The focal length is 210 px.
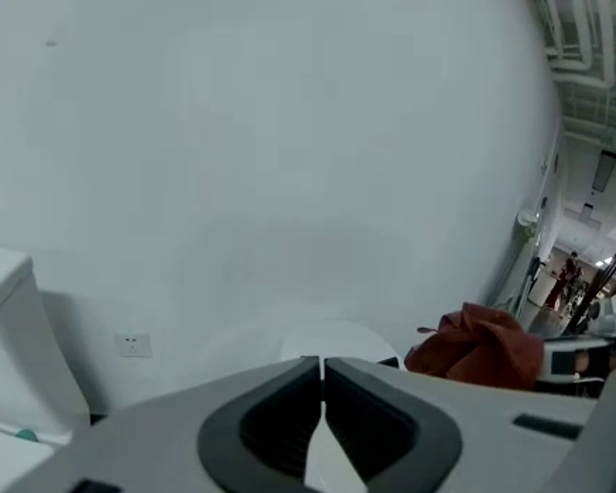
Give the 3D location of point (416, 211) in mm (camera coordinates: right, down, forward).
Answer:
(351, -119, 642)

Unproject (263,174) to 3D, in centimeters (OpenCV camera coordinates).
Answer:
(-8.7, -14.1, 40.5)

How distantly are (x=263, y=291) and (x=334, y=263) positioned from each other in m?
0.202

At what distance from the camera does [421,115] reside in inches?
19.56

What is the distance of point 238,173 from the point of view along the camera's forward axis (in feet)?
1.258

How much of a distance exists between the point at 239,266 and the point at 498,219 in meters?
1.419

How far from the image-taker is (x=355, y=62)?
0.373 m

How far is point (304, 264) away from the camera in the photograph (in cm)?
53.4

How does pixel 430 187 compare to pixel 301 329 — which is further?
pixel 430 187

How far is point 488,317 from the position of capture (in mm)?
152

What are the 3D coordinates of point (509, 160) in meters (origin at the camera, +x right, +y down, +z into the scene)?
(1.083, -0.490, 0.842)

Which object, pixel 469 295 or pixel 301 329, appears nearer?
pixel 301 329

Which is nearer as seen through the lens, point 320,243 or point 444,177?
point 320,243

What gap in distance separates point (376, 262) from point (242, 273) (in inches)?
15.99

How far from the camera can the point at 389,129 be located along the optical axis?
0.476 m

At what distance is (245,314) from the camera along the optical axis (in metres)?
0.514

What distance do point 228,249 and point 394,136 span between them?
1.602ft

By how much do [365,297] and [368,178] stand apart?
1.285 ft

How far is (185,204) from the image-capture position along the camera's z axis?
367mm

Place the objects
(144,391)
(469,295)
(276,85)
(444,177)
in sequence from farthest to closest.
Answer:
(469,295)
(444,177)
(144,391)
(276,85)

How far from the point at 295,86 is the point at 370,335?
675mm

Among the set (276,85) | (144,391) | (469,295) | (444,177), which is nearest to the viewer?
(276,85)

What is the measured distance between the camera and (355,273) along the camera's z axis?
0.624 m
